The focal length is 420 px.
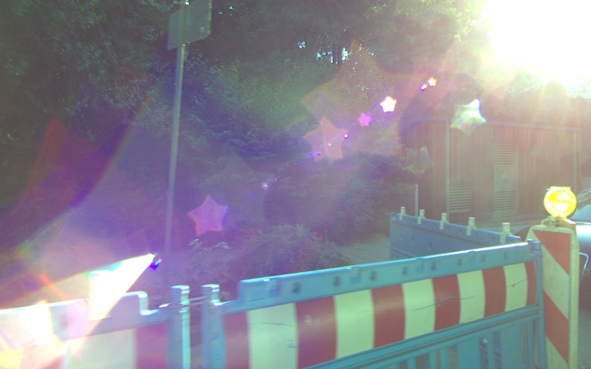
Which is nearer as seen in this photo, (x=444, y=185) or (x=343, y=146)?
(x=343, y=146)

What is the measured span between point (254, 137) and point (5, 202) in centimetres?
435

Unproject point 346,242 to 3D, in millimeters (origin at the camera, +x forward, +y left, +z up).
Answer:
(8212, -984, -1093)

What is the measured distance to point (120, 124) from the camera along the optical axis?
24.8 feet

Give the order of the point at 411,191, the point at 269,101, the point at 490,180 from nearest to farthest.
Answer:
the point at 269,101 < the point at 411,191 < the point at 490,180

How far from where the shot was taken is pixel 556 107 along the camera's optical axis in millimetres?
18256

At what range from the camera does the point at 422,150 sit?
11.2 meters

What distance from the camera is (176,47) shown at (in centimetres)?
367

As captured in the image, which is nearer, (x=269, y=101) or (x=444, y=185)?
(x=269, y=101)

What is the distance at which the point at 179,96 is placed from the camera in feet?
30.1

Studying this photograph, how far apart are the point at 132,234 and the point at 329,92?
5.73m

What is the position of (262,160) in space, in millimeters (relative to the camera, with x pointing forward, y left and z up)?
(8458, 680, 467)

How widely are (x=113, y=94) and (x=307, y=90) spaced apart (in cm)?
444

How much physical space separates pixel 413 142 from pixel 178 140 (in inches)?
249

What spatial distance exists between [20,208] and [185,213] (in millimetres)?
2666

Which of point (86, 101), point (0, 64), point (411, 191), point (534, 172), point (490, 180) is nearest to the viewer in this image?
point (0, 64)

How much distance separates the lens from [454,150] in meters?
11.6

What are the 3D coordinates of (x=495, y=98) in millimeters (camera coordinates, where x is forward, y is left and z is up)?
(27546, -13212, 5488)

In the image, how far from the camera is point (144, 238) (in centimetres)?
738

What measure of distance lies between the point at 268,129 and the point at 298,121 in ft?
2.22

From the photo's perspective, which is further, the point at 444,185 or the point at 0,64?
the point at 444,185

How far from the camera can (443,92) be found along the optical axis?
13.7 meters

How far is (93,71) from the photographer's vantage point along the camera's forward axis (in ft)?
23.1
